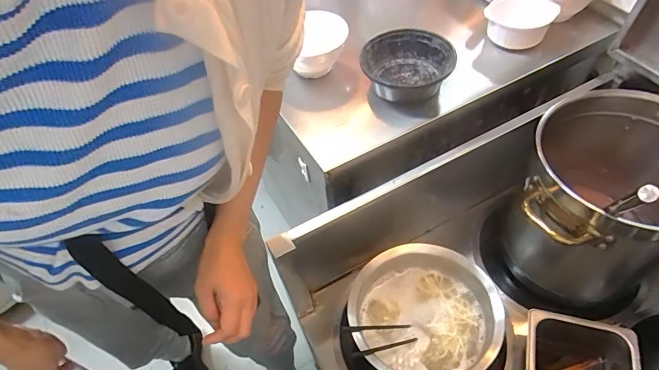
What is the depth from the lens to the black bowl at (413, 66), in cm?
74.7
